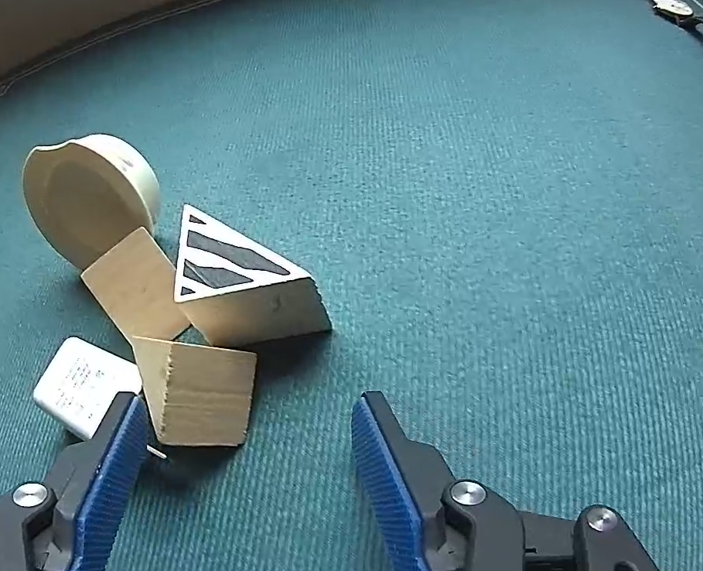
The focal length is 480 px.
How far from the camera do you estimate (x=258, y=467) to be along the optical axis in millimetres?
131

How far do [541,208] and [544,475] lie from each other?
0.093 m

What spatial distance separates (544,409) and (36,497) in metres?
0.126

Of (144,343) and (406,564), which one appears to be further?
(144,343)

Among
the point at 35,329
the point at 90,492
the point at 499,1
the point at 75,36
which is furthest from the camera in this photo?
the point at 75,36

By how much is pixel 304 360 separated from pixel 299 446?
2.8 cm

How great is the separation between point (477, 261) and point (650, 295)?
63mm

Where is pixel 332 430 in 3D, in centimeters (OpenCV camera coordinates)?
(-0.4, 4.2, 13.4)

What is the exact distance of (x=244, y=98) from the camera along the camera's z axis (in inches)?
9.50

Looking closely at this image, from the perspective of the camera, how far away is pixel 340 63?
24.4cm

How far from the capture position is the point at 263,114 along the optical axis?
0.229 m

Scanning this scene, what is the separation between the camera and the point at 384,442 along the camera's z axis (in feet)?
0.326

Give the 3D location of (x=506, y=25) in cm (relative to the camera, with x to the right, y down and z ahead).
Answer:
(9.8, -14.9, 24.1)

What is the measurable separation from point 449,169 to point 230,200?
93mm

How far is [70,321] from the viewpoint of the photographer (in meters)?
0.174

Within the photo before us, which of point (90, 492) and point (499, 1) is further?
point (499, 1)

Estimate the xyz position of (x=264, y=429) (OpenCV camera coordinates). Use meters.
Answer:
(-0.025, 0.043, 0.138)

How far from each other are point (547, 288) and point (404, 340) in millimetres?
50

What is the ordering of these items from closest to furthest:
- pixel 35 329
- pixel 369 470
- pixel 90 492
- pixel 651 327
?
pixel 90 492, pixel 369 470, pixel 651 327, pixel 35 329

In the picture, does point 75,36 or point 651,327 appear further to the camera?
point 75,36

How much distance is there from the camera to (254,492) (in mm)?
127

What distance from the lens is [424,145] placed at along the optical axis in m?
0.194

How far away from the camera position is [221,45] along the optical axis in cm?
29.1
